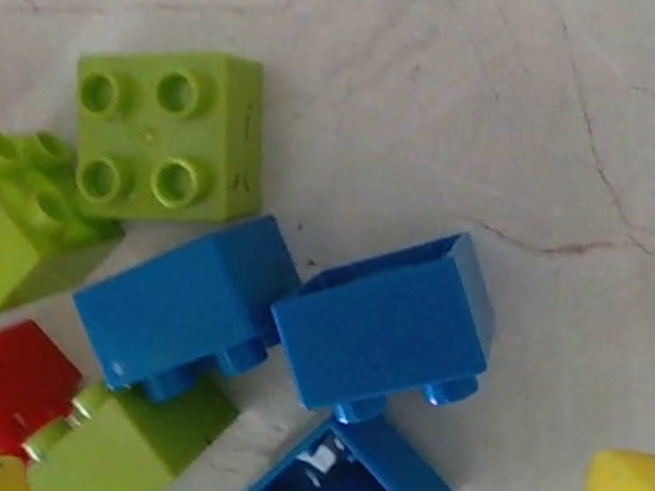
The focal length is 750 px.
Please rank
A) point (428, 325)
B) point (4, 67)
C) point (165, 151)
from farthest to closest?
point (4, 67) → point (165, 151) → point (428, 325)

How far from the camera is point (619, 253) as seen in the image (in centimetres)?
14.0

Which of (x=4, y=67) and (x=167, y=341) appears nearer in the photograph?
(x=167, y=341)

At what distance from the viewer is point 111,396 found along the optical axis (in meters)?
0.137

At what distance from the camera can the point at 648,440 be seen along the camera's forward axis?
144 mm

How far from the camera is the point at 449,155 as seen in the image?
0.477ft

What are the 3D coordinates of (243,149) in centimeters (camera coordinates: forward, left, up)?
(14.4, 1.6, 1.9)

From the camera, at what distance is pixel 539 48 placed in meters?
0.138

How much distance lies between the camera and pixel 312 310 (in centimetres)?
12.4

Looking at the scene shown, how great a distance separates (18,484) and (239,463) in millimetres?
82

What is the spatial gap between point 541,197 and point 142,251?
8.5 cm

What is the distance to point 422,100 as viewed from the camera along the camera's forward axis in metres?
0.145

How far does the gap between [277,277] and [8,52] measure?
8.4 centimetres

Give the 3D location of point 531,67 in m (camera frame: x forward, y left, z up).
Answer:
(0.139, -0.038, 0.033)

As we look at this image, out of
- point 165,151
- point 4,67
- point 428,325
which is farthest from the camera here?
point 4,67

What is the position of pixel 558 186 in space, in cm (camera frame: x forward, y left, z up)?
(14.1, -4.3, 1.1)

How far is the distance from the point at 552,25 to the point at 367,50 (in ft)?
0.114

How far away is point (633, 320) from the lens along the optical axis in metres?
0.141

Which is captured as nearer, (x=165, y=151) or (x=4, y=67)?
(x=165, y=151)

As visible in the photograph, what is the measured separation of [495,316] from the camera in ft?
0.484

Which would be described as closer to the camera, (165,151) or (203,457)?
(165,151)

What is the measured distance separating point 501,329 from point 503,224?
0.020 metres
